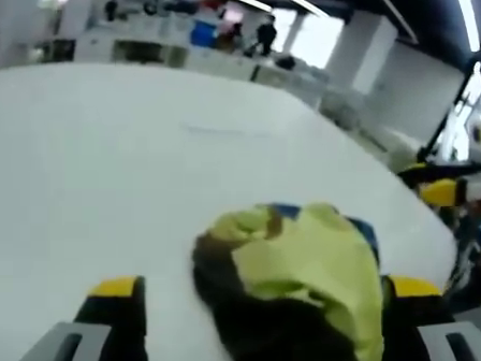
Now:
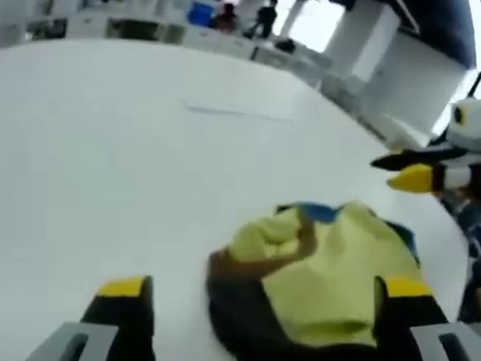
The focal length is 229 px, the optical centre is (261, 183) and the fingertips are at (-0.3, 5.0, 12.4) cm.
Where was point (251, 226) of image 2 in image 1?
[227, 216]
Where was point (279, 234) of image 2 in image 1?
[251, 224]
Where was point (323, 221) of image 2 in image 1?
[290, 217]
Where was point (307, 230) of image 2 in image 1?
[276, 223]
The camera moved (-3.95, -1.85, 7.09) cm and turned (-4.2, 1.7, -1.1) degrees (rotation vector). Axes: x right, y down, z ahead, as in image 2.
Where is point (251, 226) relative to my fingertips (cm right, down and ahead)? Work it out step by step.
Same point in image 1: (227, 216)
Lens distortion: small
Without the rotation = (227, 216) rotated by (4.2, -1.7, 1.1) degrees = (220, 198)
Disparity in x = 220 - 251 = -31 px
Pixels from centre = 220 - 261 = -41 px
Depth = (focal length · move right - pixels from centre · move ahead) / disparity = (229 · (-3.95) - (-41) · 7.09) / (-31) = (-904.55 - (-290.69)) / (-31) = -613.86 / (-31) = 19.8 cm
Right of the camera = (x - centre x) · depth / focal length = (251 - 261) · 19.8 / 229 = -0.9 cm
Down from the camera = (y - centre y) · depth / focal length = (226 - 183) · 19.8 / 229 = 3.7 cm
Offset = (right, down, depth) - fingertips = (-0.9, 3.7, 19.8) - (-0.3, 5.0, 12.4) = (-0.6, -1.3, 7.4) cm
Would the fingertips close on that exact spot? no
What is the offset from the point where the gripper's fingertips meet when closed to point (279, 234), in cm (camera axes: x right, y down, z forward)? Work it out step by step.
Same point in image 1: (251, 224)
Lens distortion: small
Without the rotation = (251, 224) rotated by (4.2, -1.7, 1.1) degrees = (244, 207)
Disparity in x = 244 - 279 = -35 px
Pixels from centre = 244 - 261 = -17 px
Depth = (focal length · move right - pixels from centre · move ahead) / disparity = (229 · (-3.95) - (-17) · 7.09) / (-35) = (-904.55 - (-120.53)) / (-35) = -784.02 / (-35) = 22.4 cm
Right of the camera ≈ 1.8 cm
Down from the camera ≈ 5.2 cm
Offset = (right, down, depth) - fingertips = (1.8, 5.2, 22.4) - (-0.3, 5.0, 12.4) = (2.1, 0.2, 10.0) cm
Would the fingertips close on that exact spot? no
